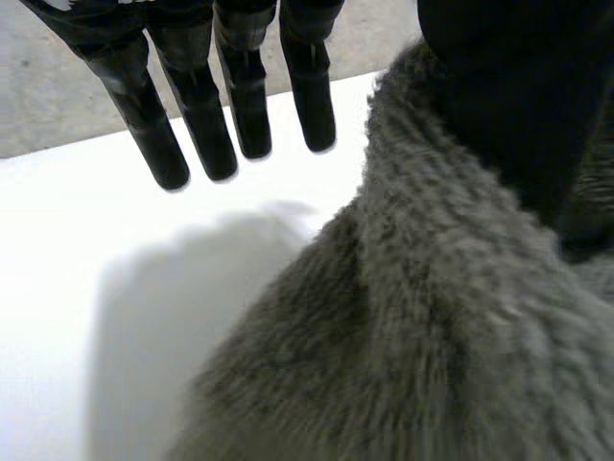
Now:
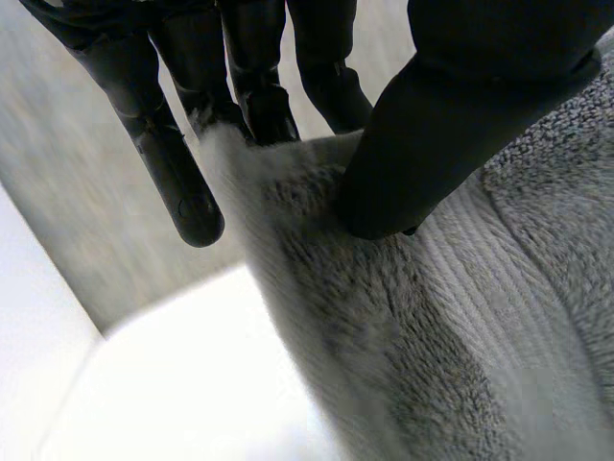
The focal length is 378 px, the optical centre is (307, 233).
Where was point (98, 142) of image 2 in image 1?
out of view
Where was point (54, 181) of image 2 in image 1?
out of view
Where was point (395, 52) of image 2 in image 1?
out of view
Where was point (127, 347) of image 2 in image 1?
out of view
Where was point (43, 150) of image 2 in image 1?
out of view
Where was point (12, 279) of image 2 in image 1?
out of view
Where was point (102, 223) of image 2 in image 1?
out of view
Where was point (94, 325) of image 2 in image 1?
out of view
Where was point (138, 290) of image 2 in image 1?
out of view
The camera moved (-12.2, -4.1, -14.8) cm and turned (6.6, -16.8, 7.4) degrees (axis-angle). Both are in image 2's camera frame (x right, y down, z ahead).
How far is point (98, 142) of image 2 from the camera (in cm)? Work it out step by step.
Match in image 1: out of view, so can't triangulate
Depth by eye ≈ 60.3 cm
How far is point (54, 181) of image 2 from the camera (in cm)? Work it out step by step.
Match in image 1: out of view, so can't triangulate
Depth by eye ≈ 59.8 cm
